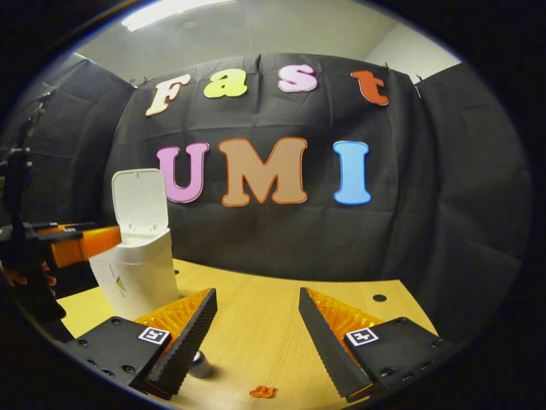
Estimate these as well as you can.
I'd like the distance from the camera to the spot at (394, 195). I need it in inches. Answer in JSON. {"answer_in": 28.5}
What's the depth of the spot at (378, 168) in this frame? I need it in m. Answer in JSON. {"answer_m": 0.729}
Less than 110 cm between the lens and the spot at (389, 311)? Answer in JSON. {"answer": true}
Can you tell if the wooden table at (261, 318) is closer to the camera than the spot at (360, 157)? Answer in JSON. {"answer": true}
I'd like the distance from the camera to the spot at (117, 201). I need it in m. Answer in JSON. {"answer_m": 0.423}
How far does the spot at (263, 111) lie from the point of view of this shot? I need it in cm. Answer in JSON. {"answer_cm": 77.0}
